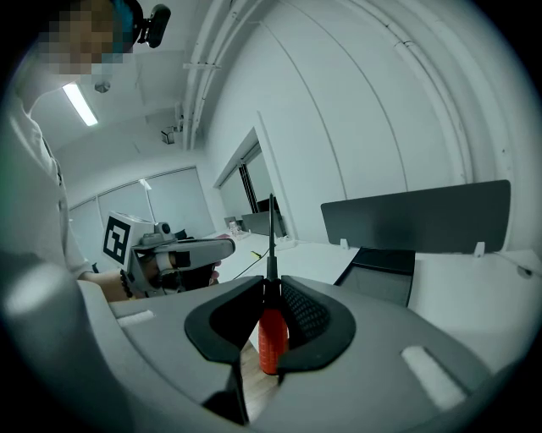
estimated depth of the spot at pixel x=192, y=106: 150 centimetres
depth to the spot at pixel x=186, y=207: 247 centimetres
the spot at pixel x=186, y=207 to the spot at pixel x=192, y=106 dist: 196 centimetres
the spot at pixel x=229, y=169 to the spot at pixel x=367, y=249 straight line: 210 centimetres
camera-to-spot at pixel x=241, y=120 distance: 117 centimetres
